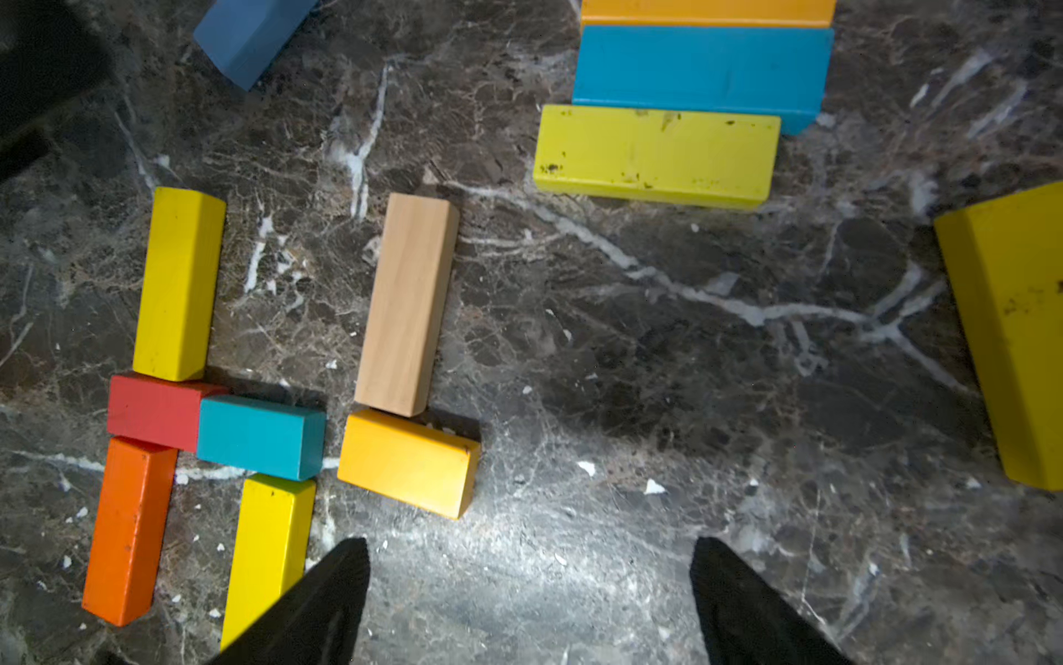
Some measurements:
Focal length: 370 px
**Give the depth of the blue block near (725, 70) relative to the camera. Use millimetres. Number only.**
142

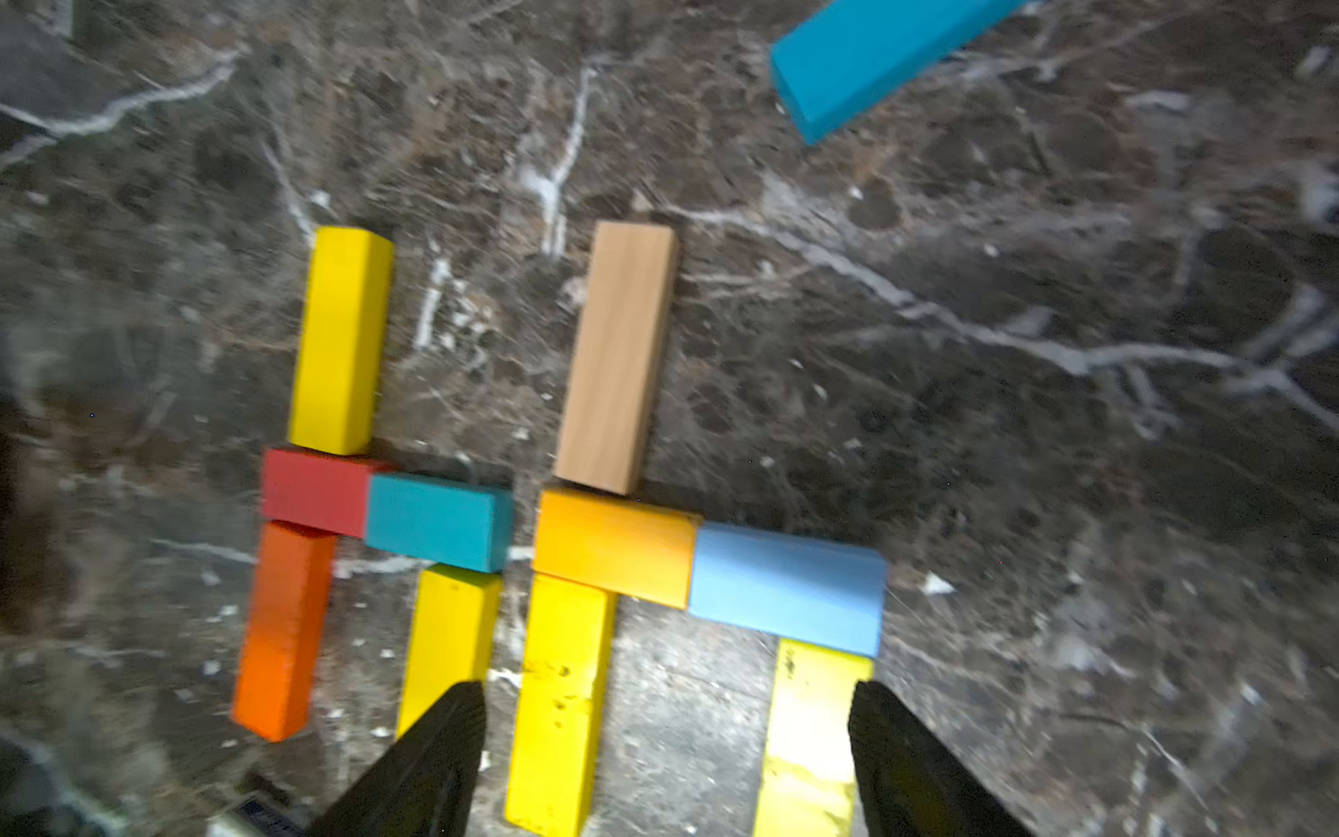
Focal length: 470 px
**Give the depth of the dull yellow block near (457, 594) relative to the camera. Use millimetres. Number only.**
186

